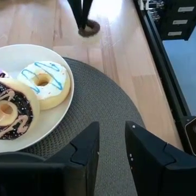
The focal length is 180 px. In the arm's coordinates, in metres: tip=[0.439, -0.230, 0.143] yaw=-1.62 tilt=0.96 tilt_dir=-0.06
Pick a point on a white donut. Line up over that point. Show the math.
White donut: at (45, 82)
Going straight down, the gripper lands at: (103, 176)
Error right in the image ≈ -0.091 m
Error up in the image ≈ 0.136 m
Image right, in the arm's axes = (cos(yaw), sin(yaw)) = (cos(-1.62), sin(-1.62)) = (-0.049, -0.999)
Image up, in the arm's axes = (-sin(yaw), cos(yaw)) = (0.999, -0.049)
Move = error right · image right + error up · image up = -0.091 · (-0.049, -0.999) + 0.136 · (0.999, -0.049) = (0.140, 0.084) m
Goal = tip + move = (0.439, -0.230) + (0.140, 0.084) = (0.579, -0.146) m
Distance to move = √(0.140² + 0.084²) = 0.163 m
Lined up to begin with (within 0.02 m)? 0.163 ≥ 0.02, so no
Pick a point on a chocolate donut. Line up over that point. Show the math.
Chocolate donut: at (1, 110)
Going straight down, the gripper lands at: (103, 176)
Error right in the image ≈ -0.129 m
Error up in the image ≈ 0.069 m
Image right, in the arm's axes = (cos(yaw), sin(yaw)) = (cos(-1.62), sin(-1.62)) = (-0.049, -0.999)
Image up, in the arm's axes = (-sin(yaw), cos(yaw)) = (0.999, -0.049)
Move = error right · image right + error up · image up = -0.129 · (-0.049, -0.999) + 0.069 · (0.999, -0.049) = (0.075, 0.125) m
Goal = tip + move = (0.439, -0.230) + (0.075, 0.125) = (0.514, -0.105) m
Distance to move = √(0.075² + 0.125²) = 0.146 m
Lined up to begin with (within 0.02 m)? 0.146 ≥ 0.02, so no
